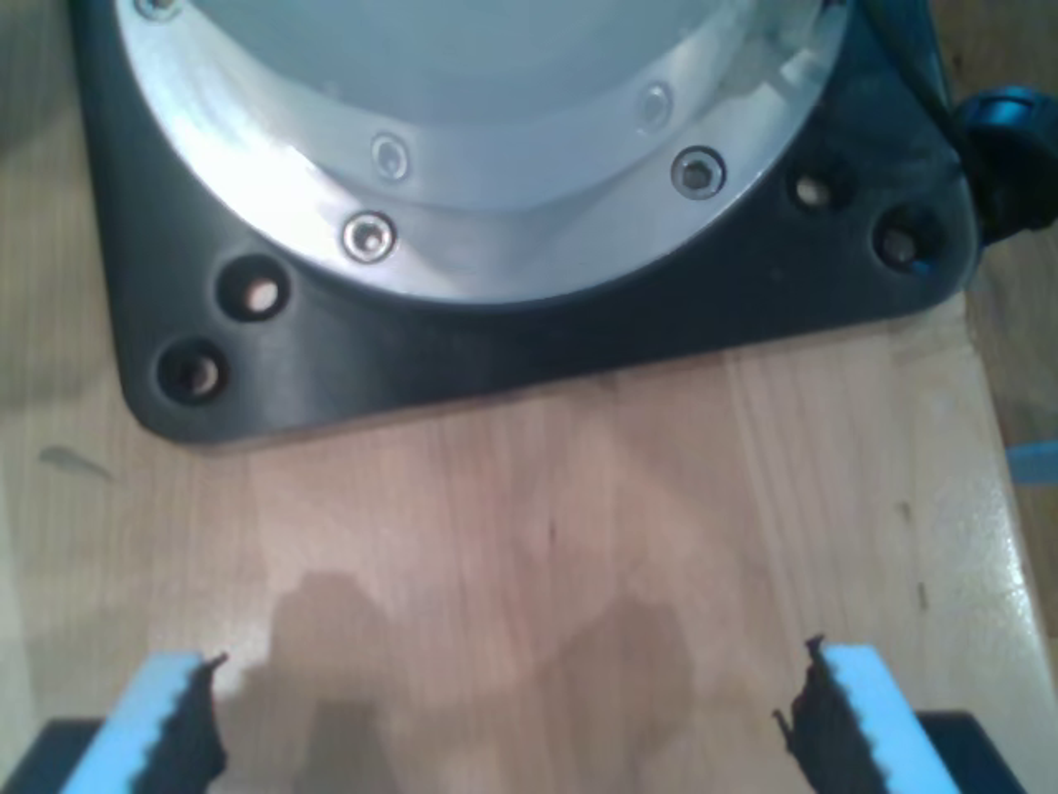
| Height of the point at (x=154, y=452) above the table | 0.0 in |
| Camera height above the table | 6.8 in |
